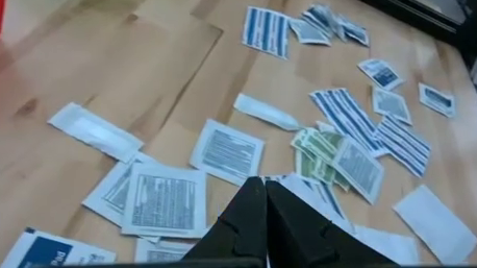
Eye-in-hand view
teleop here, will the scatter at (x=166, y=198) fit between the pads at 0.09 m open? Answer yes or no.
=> yes
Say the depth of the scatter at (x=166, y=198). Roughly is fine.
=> approximately 0.21 m
